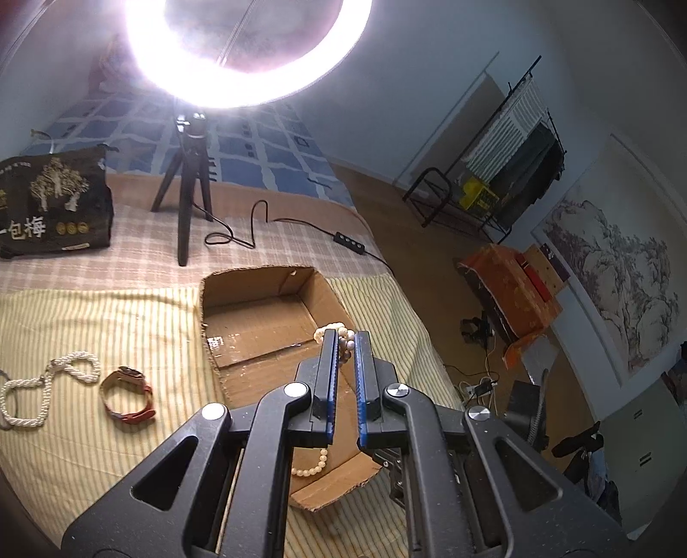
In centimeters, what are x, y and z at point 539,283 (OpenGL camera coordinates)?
(137.7, -8.8, -149.8)

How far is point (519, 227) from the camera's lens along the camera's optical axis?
277.1 cm

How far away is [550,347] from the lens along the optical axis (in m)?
1.89

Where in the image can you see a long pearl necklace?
[344,341]

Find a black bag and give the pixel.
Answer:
(52,202)

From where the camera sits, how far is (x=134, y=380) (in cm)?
18.5

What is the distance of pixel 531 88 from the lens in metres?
1.21

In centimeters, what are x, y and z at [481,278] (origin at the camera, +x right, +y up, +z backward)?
(90.3, -5.0, -157.2)

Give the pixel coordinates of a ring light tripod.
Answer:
(189,189)

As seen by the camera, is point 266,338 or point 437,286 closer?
point 266,338

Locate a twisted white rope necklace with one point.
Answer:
(47, 382)

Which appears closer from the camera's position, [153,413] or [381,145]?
[153,413]

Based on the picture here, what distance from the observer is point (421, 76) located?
142.3 centimetres

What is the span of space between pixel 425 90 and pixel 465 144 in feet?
2.45

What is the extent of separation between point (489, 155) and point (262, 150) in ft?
5.71

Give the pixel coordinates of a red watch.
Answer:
(129, 399)

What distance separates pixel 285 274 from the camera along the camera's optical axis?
34.4cm

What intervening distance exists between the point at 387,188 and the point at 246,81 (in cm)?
194.3

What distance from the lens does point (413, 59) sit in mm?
1292

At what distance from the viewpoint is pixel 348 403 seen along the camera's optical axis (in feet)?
1.02

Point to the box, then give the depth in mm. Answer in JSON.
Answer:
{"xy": [326, 296], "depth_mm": 356}

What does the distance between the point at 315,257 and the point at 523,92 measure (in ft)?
6.49

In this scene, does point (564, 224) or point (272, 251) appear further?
point (564, 224)
